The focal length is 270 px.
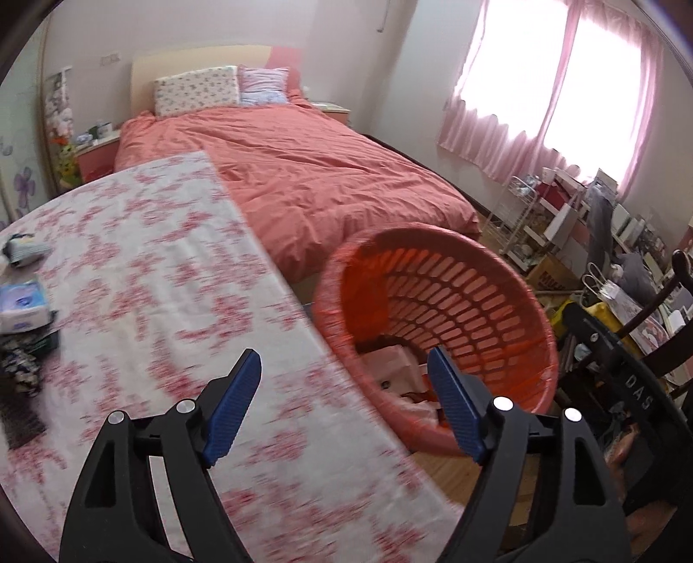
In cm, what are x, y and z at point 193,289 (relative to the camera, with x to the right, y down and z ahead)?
(-11.9, 0.6, 18.6)

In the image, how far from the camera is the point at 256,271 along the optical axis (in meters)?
0.214

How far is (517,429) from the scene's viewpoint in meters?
0.055

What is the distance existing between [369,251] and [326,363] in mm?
159

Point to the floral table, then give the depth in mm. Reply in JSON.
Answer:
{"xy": [143, 277], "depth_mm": 180}

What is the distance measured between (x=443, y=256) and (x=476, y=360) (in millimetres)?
167

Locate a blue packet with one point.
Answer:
(22, 305)

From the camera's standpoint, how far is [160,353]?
144mm

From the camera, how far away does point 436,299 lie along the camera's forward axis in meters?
0.397

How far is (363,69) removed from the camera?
222.8 cm

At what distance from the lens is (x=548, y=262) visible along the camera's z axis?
53.60 inches

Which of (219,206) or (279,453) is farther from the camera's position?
(219,206)

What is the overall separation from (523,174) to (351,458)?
7.630ft

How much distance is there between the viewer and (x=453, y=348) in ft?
1.332

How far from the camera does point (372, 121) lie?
280.3 cm

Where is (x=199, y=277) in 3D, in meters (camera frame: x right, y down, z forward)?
(-0.118, -0.004, 0.195)

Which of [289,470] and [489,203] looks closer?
[289,470]

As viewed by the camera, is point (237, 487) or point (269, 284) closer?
point (237, 487)

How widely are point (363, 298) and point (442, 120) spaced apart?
8.486 feet
